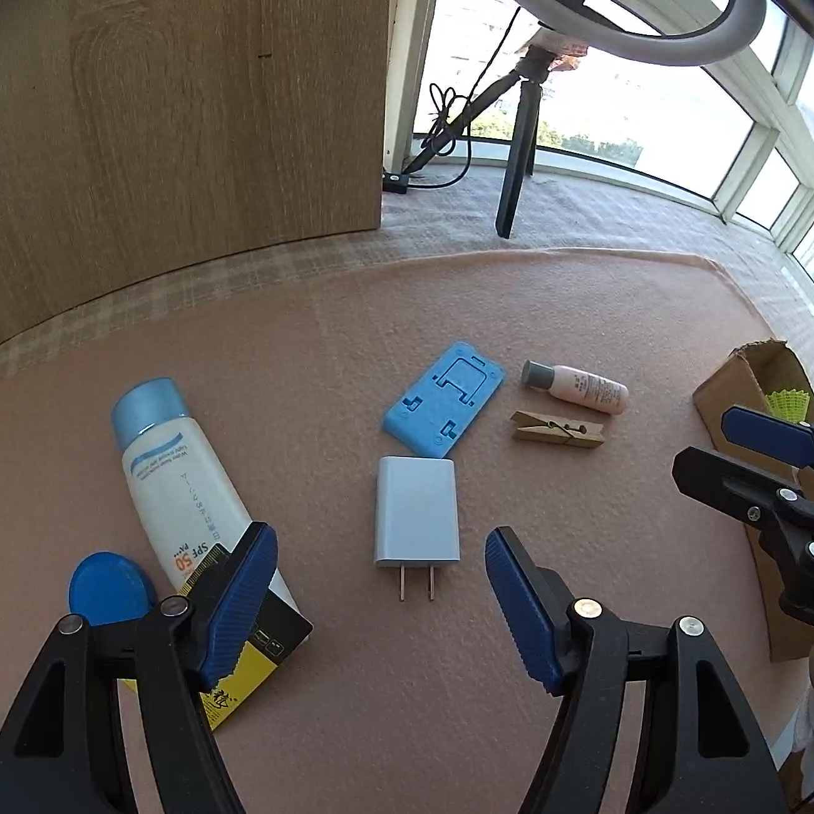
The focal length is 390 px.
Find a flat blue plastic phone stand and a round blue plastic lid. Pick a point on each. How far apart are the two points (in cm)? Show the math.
Flat blue plastic phone stand: at (442, 398), depth ≈ 20.8 cm
Round blue plastic lid: at (112, 587), depth ≈ 13.5 cm
Offset in the image plane ≈ 18.2 cm
Depth offset = 20.8 - 13.5 = 7.3 cm
Distance = √(offset in the image plane² + depth offset²) = √(18.2² + 7.3²) = 19.6 cm
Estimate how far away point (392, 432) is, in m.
0.199
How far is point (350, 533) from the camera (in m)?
0.176
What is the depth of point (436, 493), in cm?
16.6
